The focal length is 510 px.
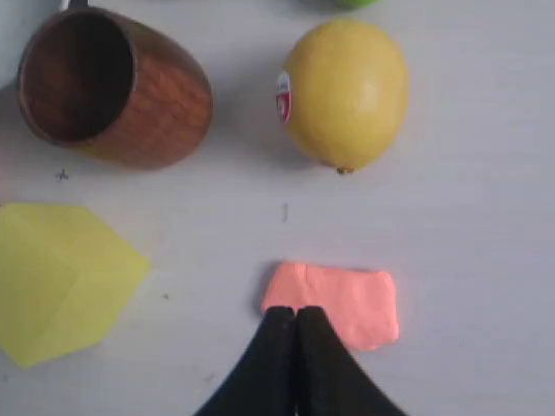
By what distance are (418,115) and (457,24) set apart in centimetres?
4.8

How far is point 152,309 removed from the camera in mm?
301

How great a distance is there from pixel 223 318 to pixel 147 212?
78mm

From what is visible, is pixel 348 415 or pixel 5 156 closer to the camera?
pixel 348 415

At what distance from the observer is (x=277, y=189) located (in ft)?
0.909

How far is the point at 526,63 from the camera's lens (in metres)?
0.239

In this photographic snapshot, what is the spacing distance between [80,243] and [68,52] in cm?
9.8

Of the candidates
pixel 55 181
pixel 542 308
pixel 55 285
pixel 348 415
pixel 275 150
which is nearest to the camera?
pixel 348 415

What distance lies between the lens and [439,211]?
0.814 ft

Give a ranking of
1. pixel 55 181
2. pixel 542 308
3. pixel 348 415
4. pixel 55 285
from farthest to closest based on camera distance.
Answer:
1. pixel 55 181
2. pixel 55 285
3. pixel 542 308
4. pixel 348 415

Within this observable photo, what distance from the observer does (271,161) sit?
27.9cm

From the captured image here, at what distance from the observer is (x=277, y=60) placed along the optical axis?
282 mm

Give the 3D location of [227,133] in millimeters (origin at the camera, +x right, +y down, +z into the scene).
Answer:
(-28, -42, 289)

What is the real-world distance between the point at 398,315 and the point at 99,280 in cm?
15.3

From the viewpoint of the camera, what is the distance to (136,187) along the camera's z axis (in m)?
0.308

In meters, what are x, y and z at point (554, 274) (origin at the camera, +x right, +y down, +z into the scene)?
(0.126, 0.030, 0.230)

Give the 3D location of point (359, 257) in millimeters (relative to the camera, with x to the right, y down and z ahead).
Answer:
(42, 25, 260)

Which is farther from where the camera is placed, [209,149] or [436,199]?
[209,149]

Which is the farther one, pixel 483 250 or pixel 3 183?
pixel 3 183

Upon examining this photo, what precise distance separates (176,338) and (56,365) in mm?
87

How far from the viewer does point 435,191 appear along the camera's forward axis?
0.249 metres

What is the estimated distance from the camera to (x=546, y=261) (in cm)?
23.1

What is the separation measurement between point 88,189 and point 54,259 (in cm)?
7.6
